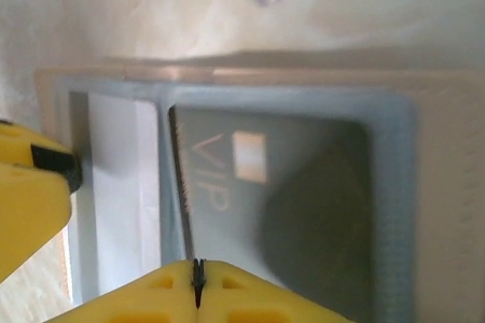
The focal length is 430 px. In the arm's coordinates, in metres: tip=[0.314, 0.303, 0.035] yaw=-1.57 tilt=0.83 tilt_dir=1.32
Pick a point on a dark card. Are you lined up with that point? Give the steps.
Dark card: at (283, 184)
Going straight down, the gripper lands at: (265, 245)
Gap right in the image ≈ 0.004 m
Gap up in the image ≈ 0.018 m
Image right, in the arm's axes = (cos(yaw), sin(yaw)) = (cos(-1.57), sin(-1.57)) = (0.001, -1.000)
Image up, in the arm's axes = (-sin(yaw), cos(yaw)) = (1.000, 0.001)
Move = gap right * image right + gap up * image up = 0.004 * (0.001, -1.000) + 0.018 * (1.000, 0.001) = (0.018, -0.004) m
Target = tip + move = (0.314, 0.303) + (0.018, -0.004) = (0.332, 0.299) m
Length of the move = sqrt(0.018^2 + (-0.004)^2) = 0.018 m
Lined up (within 0.02 m)? 0.018 < 0.02, so yes
